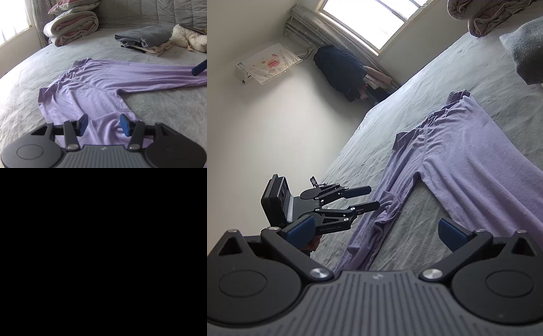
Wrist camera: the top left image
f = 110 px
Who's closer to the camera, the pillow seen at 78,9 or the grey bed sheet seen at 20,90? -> The grey bed sheet.
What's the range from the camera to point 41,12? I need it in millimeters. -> 1518 millimeters.
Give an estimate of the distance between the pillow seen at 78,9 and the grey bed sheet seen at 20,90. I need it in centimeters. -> 88.3 centimeters.
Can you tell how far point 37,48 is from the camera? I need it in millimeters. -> 1898 millimeters.
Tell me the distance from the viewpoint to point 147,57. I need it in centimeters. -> 36.9 centimeters.
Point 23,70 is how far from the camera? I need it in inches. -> 25.8 inches.
